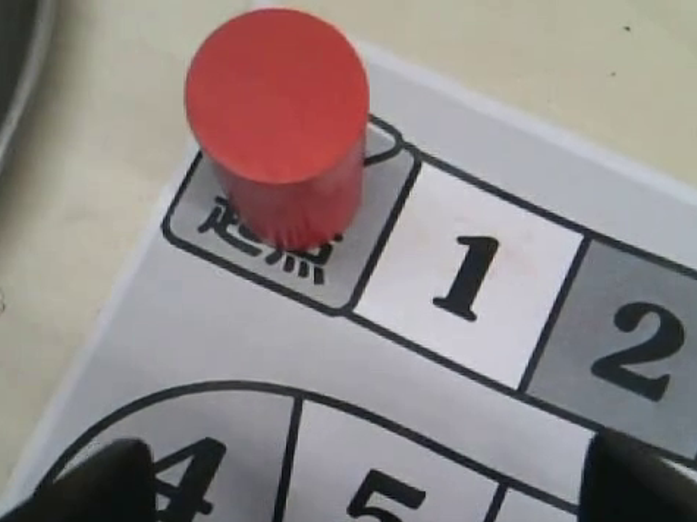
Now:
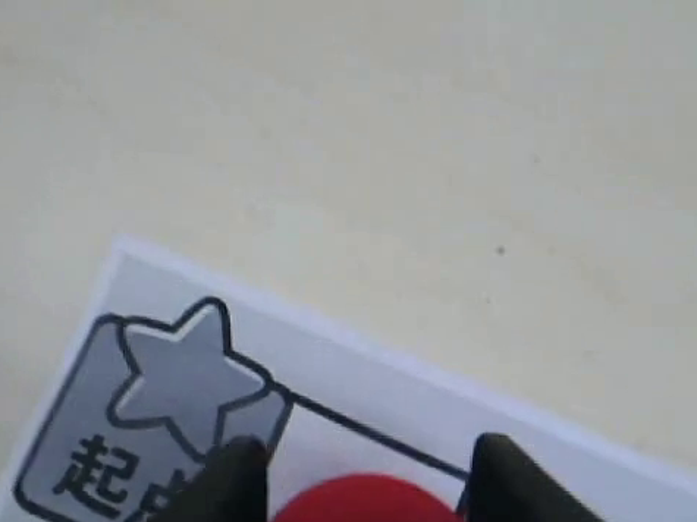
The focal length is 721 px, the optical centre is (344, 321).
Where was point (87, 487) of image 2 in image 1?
[230, 228]
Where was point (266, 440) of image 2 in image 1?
[397, 193]
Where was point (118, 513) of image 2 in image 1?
[259, 252]
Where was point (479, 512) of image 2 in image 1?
on the gripper
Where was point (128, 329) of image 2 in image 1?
hidden
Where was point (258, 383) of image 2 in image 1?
[390, 142]
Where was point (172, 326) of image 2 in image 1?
hidden
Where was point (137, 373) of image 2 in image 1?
hidden
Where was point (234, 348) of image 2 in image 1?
[370, 111]
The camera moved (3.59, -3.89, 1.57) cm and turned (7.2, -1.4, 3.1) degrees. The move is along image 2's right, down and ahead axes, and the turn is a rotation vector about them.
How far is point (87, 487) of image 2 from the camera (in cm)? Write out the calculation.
Match in image 1: (230, 228)
Lens distortion: small
Without the rotation = (230, 228) rotated by (-7.2, 1.4, -3.1) degrees = (246, 325)
Disparity in y = 325 − 487 = -162 px
Pixels from centre = 325 − 321 = 4 px
Depth = (focal length × move down − pixels from centre × move ahead) ÷ disparity = (721 × (-3.89) − 4 × 1.57) ÷ (-162) = (-2804.69 − 6.28) ÷ (-162) = -2810.97 ÷ (-162) = 17.4 cm
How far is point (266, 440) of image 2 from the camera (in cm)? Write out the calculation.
Match in image 1: (397, 193)
Lens distortion: small
Without the rotation = (397, 193) rotated by (-7.2, 1.4, -3.1) degrees = (409, 282)
Disparity in y = 282 − 440 = -158 px
Pixels from centre = 282 − 321 = -39 px
Depth = (focal length × move down − pixels from centre × move ahead) ÷ disparity = (721 × (-3.89) − (-39) × 1.57) ÷ (-158) = (-2804.69 − (-61.23)) ÷ (-158) = -2743.46 ÷ (-158) = 17.4 cm
